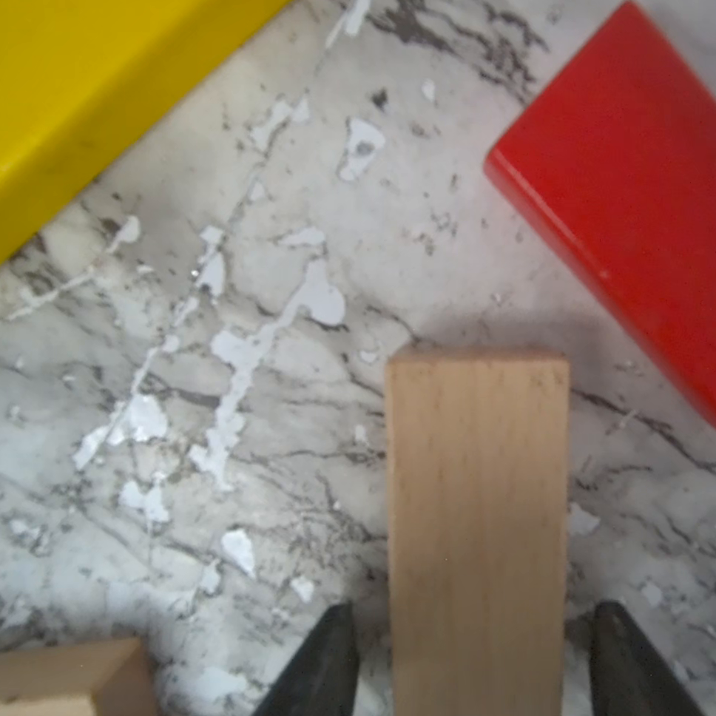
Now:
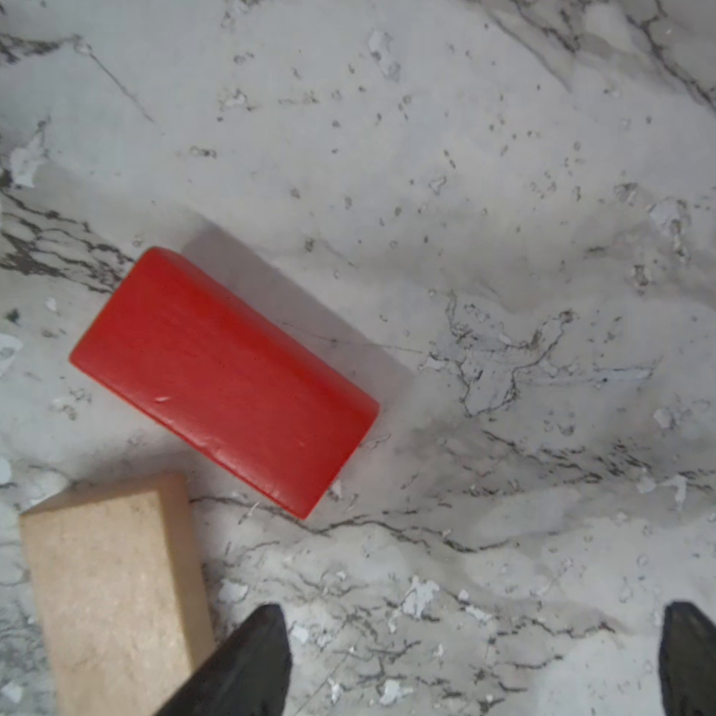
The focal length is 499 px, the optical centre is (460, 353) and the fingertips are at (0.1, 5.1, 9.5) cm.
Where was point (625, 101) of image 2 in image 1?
out of view
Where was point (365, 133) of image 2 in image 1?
out of view
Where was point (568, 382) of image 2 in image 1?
out of view
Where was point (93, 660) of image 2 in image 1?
[445, 574]
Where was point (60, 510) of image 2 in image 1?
[440, 364]
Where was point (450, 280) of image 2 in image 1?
out of view
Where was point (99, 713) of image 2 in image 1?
[440, 642]
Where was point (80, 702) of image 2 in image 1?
[421, 624]
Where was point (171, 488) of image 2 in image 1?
[561, 367]
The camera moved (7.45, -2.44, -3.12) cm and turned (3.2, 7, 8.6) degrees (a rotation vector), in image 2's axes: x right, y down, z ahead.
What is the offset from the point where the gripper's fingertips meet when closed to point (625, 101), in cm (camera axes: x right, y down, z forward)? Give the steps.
In image 1: out of view, so can't triangulate
Depth by eye ≈ 13.5 cm
Right of the camera ≈ 4.4 cm
Down from the camera ≈ -6.4 cm
Offset = (right, down, depth) - fingertips = (4.4, -6.4, 13.5) - (0.1, 5.1, 9.5) = (4.3, -11.5, 4.0) cm
Would closing now pinch that exact spot? no
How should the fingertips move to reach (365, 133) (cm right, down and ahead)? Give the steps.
In image 1: out of view, so can't triangulate
Depth by eye ≈ 12.5 cm
Right of the camera ≈ -2.4 cm
Down from the camera ≈ -5.2 cm
Offset = (right, down, depth) - fingertips = (-2.4, -5.2, 12.5) - (0.1, 5.1, 9.5) = (-2.5, -10.3, 3.0) cm
Would closing now pinch that exact spot? no
